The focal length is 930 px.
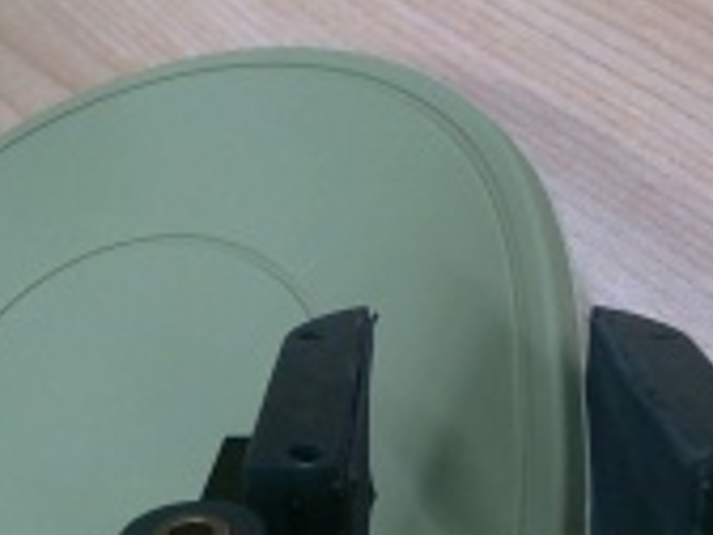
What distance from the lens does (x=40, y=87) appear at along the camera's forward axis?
21.0cm

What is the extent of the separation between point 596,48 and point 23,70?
0.417 feet

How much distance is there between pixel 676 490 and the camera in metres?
0.072

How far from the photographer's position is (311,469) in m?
0.070

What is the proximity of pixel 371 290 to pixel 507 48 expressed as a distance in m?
0.067

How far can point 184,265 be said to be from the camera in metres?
0.148

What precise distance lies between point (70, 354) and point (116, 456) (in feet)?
0.077

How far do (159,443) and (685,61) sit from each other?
0.349 ft

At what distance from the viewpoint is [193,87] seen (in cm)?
17.1

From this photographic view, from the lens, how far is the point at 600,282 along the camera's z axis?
14.7cm

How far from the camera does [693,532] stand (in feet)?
0.228

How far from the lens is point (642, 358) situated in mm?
86

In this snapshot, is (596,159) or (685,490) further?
(596,159)

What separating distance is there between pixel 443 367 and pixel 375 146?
0.044 metres

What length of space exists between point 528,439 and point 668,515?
2.4 centimetres

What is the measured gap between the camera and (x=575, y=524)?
0.092m

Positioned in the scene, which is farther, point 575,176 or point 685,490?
point 575,176

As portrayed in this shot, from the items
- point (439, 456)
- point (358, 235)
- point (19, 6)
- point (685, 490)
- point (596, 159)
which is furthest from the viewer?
point (19, 6)

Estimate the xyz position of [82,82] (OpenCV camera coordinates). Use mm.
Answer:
(-59, -40, 205)

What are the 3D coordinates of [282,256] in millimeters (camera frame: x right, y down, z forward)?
(-11, -1, 139)

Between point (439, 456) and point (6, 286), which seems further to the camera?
point (6, 286)

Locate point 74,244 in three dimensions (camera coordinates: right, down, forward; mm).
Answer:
(-49, -4, 164)

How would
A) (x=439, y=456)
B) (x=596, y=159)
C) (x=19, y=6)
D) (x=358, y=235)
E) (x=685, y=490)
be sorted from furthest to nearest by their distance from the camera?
(x=19, y=6) → (x=596, y=159) → (x=358, y=235) → (x=439, y=456) → (x=685, y=490)
